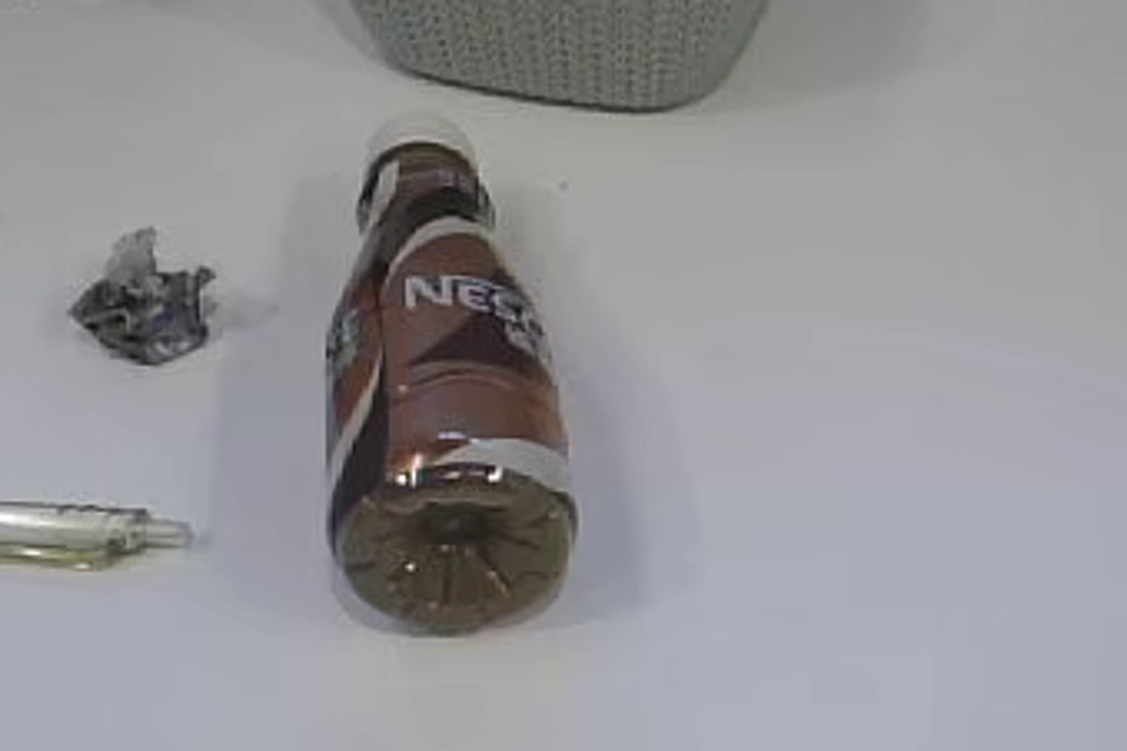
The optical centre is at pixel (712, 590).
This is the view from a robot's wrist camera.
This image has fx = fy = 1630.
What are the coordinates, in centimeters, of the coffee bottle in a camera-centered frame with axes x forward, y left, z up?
(36.4, 5.8, 2.5)
